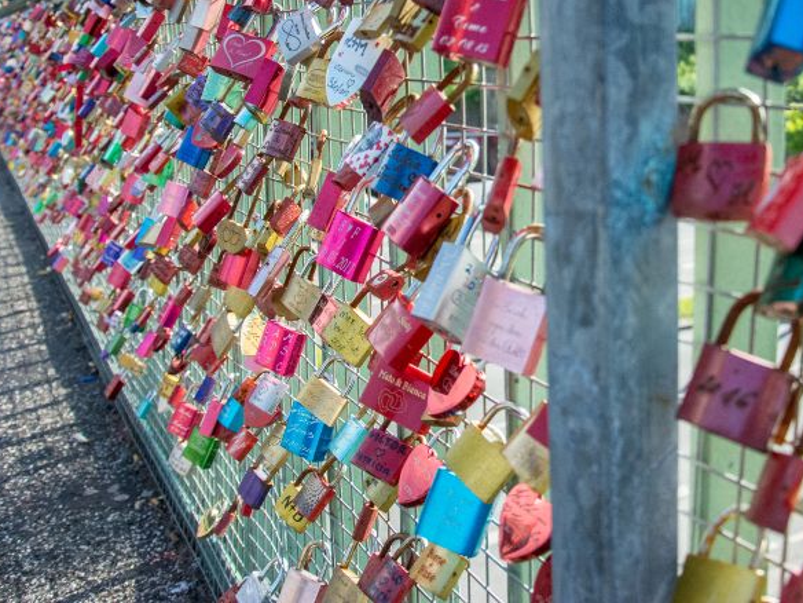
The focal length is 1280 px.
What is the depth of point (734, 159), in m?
0.40
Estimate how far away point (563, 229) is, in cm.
41.3
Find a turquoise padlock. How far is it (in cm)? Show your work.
Location: (454, 515)
Edge pixels: (439, 470), (468, 556)
Apparent span = √((468 - 439)² + (556 - 470)²) = 91 px
True span ≈ 3.7 cm
Depth = focal length · true span / apparent span = 1280 · 3.7 / 91 = 52.0 cm
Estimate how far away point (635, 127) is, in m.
0.40
